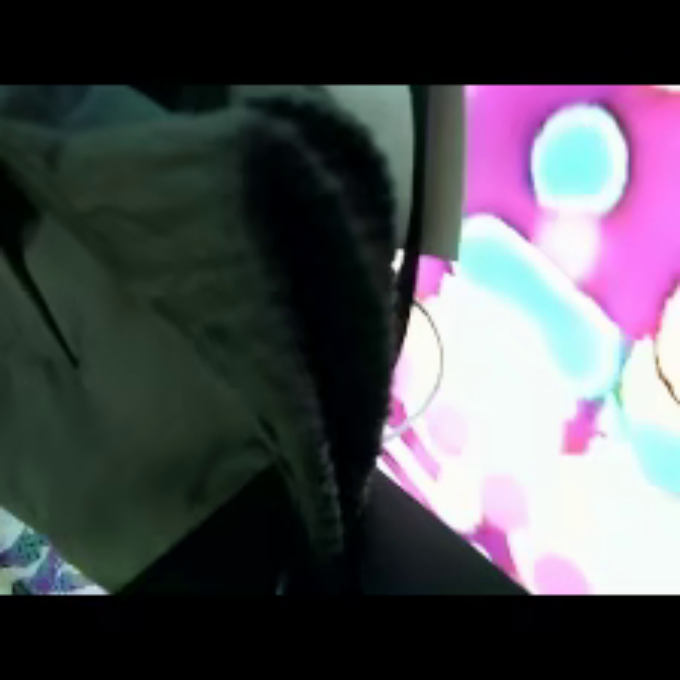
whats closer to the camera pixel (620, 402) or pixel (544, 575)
pixel (620, 402)
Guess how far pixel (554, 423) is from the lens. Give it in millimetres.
169 millimeters
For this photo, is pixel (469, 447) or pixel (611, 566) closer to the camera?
pixel (611, 566)
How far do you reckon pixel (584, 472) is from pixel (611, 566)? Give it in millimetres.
23 millimeters
